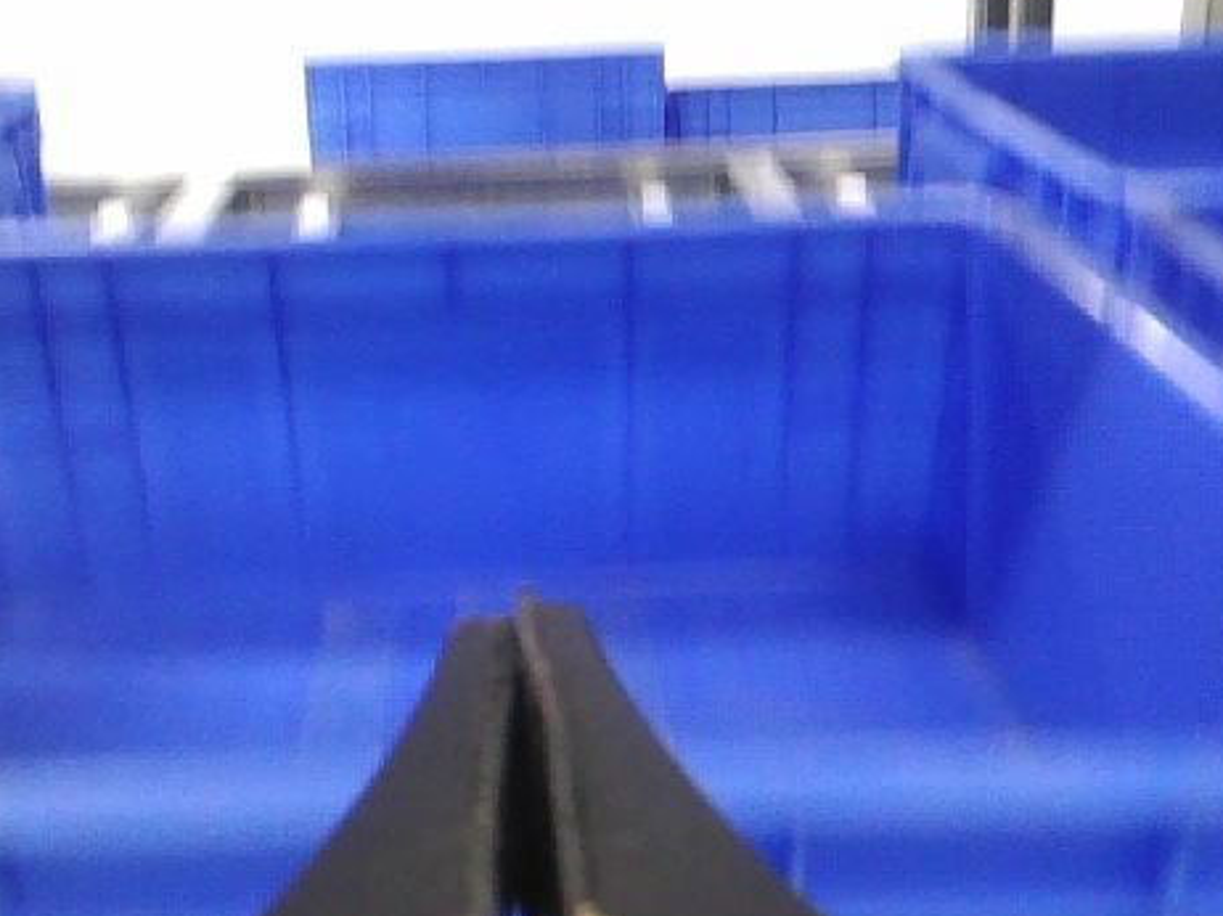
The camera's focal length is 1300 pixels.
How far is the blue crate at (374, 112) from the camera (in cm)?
156.8
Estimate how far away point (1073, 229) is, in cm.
54.8
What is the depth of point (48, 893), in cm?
22.8
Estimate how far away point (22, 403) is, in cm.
52.9
